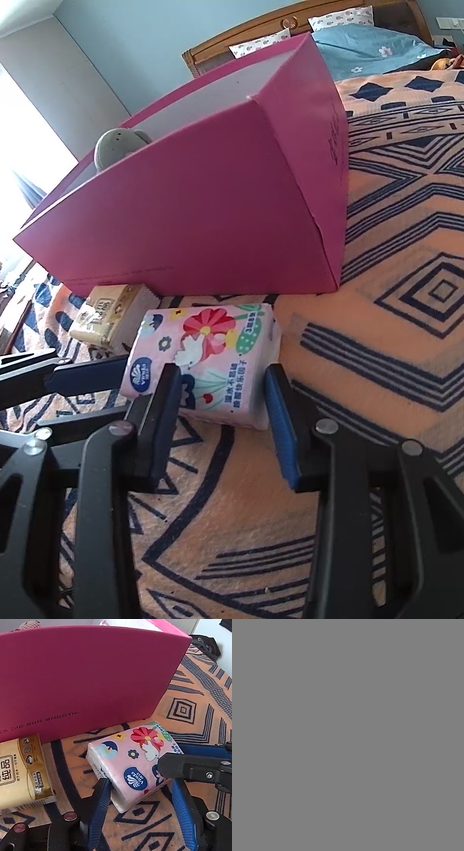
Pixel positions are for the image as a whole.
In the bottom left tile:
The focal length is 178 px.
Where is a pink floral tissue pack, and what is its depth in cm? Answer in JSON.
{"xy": [132, 762], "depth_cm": 12.8}
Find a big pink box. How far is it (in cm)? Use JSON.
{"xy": [40, 687], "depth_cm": 10.1}
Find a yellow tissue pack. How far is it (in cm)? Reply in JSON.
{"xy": [5, 779], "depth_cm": 9.4}
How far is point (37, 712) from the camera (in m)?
0.12
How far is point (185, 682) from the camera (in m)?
0.30
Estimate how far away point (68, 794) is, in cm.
12.9
